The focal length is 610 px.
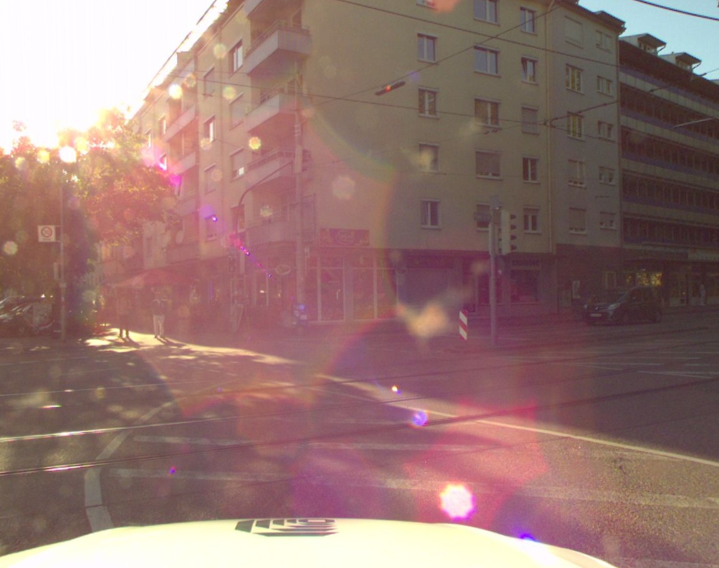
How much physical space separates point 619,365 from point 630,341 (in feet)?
20.3

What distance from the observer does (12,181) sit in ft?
72.3

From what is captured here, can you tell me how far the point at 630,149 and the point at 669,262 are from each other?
8285 mm

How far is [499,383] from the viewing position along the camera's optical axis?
10.6m

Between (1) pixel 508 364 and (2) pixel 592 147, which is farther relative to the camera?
(2) pixel 592 147

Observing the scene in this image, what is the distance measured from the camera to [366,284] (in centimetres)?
3174

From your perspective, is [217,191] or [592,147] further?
[592,147]

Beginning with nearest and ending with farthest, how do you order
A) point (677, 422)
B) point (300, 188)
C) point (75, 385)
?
1. point (677, 422)
2. point (75, 385)
3. point (300, 188)

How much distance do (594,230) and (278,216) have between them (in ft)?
65.7

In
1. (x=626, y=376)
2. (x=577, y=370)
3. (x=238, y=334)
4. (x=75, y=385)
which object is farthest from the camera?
(x=238, y=334)

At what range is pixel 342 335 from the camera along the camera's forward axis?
79.1 feet

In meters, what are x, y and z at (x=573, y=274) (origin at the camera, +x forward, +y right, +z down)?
(36.84, 11.81, -0.53)

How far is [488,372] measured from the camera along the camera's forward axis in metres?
12.1

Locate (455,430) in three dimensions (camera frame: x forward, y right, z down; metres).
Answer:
(7.12, 1.03, 1.64)

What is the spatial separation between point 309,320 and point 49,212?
38.5 feet

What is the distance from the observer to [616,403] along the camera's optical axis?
29.3 feet

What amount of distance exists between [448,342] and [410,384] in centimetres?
936

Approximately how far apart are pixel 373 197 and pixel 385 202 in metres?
0.74

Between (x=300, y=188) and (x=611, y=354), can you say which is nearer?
(x=611, y=354)

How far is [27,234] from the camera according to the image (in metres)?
22.8

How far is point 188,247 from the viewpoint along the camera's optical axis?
37500 mm

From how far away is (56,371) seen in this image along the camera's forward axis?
12.6m

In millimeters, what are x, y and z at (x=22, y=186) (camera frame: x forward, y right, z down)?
(22947, -13684, -3878)
